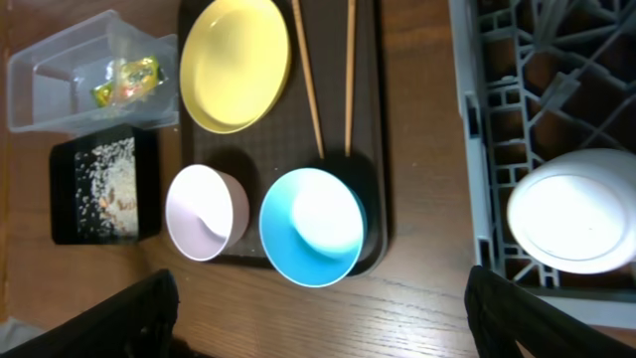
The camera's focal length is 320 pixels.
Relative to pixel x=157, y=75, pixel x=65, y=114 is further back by 14 centimetres.
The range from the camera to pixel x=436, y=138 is 31 centimetres.
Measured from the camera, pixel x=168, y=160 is 50 centimetres away.
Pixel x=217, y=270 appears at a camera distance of 45 centimetres.
